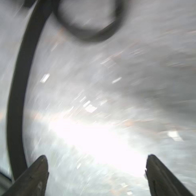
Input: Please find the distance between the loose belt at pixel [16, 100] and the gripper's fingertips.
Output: Distance is 9.2 in.
